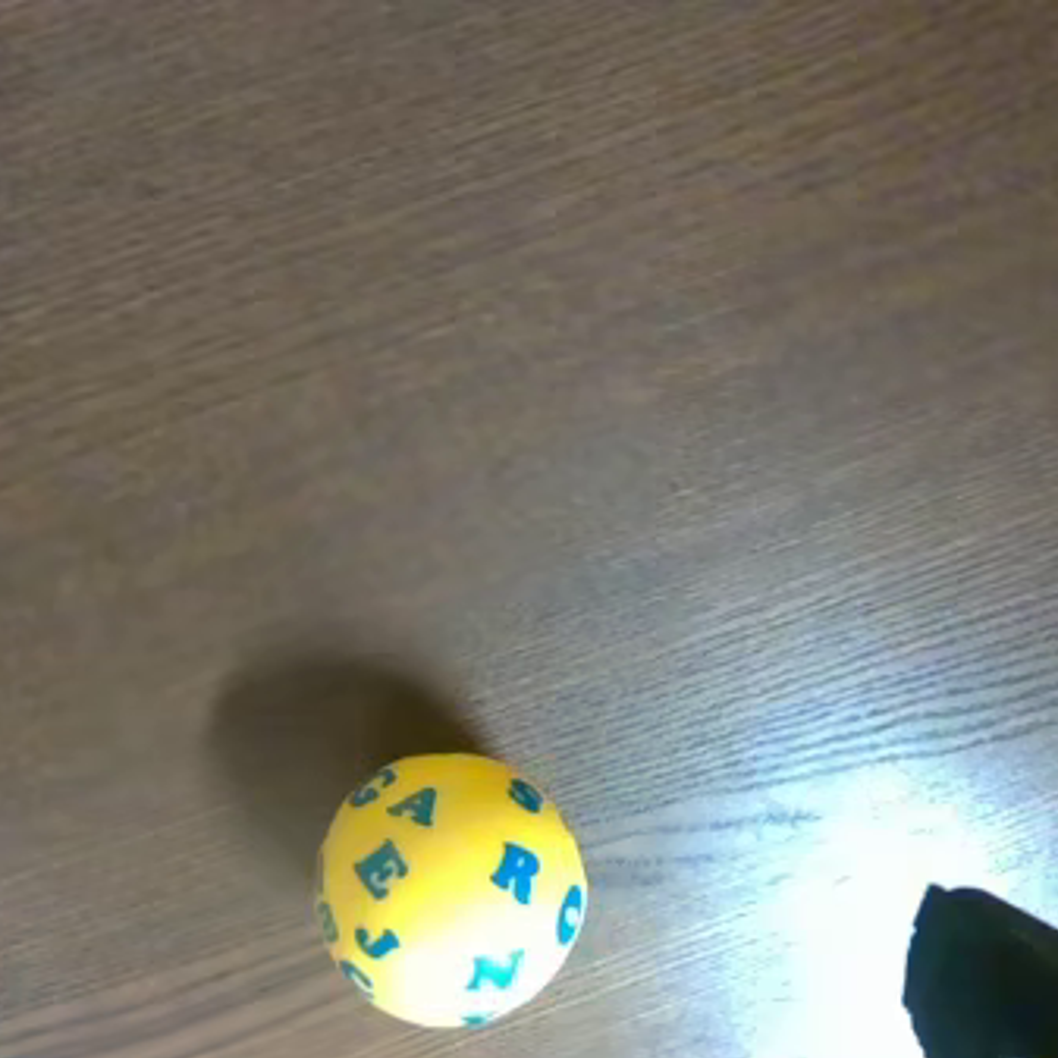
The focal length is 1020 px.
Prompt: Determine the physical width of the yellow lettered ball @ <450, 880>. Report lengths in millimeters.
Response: about 63 mm

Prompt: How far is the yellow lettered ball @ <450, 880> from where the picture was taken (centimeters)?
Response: about 22.7 cm

